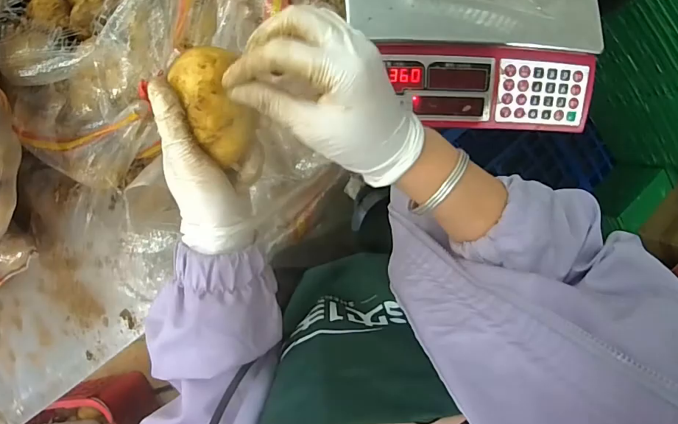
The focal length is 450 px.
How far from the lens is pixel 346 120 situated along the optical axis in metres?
0.249

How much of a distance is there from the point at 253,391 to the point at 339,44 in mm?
246

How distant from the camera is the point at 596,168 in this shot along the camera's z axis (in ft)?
4.018

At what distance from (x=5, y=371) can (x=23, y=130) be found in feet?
1.717

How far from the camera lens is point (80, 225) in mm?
593

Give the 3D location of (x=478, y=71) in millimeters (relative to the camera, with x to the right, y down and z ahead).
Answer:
(161, -155, 478)

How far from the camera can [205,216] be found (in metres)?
0.274

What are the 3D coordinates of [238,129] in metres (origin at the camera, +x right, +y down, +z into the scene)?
(-0.063, -0.052, 0.277)

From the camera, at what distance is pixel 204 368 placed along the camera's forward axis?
0.283m

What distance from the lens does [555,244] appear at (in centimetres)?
29.8

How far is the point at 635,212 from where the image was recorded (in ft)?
3.112

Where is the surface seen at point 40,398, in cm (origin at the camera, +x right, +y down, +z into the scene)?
(-53.5, 35.5, 64.9)

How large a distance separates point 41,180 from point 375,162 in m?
0.567

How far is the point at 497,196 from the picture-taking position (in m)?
0.306

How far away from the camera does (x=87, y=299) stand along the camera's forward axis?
0.613m
